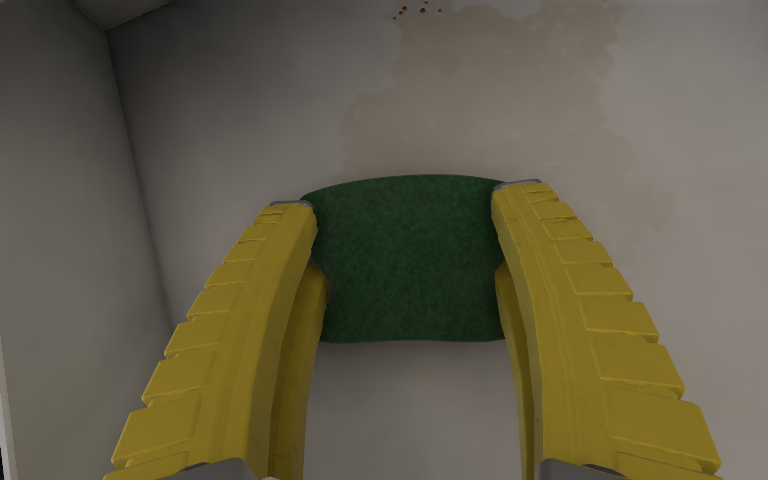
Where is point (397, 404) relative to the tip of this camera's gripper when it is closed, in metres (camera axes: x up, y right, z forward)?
(-0.074, -0.002, 0.014)

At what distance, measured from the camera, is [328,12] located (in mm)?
199

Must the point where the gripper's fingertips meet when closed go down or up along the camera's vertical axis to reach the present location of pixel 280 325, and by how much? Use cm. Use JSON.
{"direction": "down", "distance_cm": 2.2}

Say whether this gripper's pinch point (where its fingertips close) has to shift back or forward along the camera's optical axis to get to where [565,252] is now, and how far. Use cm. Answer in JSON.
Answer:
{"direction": "back", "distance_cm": 5.4}

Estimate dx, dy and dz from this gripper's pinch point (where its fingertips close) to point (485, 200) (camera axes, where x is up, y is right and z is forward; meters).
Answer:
(0.017, 0.032, -0.007)

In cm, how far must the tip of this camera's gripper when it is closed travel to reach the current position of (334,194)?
3.6

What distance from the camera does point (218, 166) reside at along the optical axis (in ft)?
0.631

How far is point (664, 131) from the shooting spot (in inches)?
6.48

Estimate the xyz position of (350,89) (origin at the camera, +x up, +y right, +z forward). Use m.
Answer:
(0.081, -0.018, 0.189)

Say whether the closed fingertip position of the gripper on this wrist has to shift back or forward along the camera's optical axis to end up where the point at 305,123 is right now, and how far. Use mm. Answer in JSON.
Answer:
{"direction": "forward", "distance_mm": 43}

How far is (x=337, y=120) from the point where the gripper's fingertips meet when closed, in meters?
0.084

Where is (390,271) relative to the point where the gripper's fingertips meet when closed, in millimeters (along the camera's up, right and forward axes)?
(-11, -6, -8)

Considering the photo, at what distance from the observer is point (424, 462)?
156 mm

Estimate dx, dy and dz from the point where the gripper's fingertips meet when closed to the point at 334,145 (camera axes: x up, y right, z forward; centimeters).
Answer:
(5.1, -3.5, 3.9)

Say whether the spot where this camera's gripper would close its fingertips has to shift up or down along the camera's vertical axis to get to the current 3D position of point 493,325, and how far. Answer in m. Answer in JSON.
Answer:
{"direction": "down", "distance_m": 0.031}

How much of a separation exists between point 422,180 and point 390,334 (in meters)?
0.062

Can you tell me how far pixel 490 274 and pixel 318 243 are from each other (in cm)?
7.1

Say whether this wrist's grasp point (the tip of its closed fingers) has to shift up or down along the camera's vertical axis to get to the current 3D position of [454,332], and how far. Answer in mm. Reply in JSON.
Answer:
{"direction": "down", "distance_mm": 33}

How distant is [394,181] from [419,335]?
6.1 cm

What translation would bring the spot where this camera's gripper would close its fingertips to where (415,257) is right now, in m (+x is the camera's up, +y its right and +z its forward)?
(-0.005, 0.004, -0.009)
